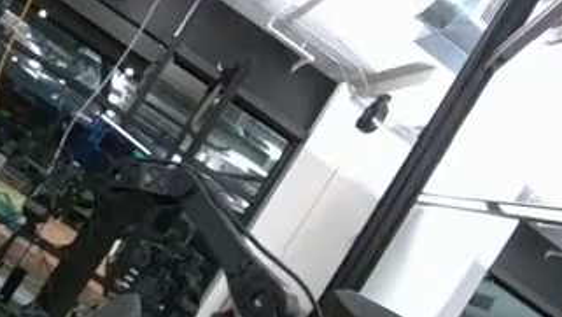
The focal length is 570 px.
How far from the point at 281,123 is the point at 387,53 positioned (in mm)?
1084

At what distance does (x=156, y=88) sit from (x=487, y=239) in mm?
3019

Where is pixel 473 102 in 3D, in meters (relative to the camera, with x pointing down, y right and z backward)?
(-0.077, 0.271, -0.883)

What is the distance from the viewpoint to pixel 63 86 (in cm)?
447.0

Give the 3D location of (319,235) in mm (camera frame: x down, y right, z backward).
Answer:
(673, 317, -4993)

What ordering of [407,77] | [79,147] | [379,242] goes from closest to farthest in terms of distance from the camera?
1. [379,242]
2. [79,147]
3. [407,77]

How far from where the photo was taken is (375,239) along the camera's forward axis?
833mm

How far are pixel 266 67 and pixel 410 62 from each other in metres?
1.238

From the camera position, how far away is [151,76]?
4.719 meters

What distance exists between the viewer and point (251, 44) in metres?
5.082

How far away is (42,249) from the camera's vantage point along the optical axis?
188.2 centimetres

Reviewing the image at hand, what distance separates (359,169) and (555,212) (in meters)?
1.820

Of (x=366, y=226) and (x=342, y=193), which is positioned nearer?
(x=366, y=226)

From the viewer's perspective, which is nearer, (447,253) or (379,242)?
(379,242)

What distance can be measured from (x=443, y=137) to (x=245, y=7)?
14.158 feet

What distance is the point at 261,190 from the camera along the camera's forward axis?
5149 mm

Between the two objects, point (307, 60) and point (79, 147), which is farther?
point (307, 60)

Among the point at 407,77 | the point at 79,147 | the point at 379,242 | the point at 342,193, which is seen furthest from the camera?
the point at 342,193

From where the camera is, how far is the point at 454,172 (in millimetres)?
4335

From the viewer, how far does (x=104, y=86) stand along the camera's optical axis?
4587mm

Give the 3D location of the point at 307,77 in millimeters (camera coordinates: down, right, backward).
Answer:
(-701, 206, -5234)

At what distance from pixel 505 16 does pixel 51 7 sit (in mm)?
4302

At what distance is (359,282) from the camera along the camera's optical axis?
82.5cm
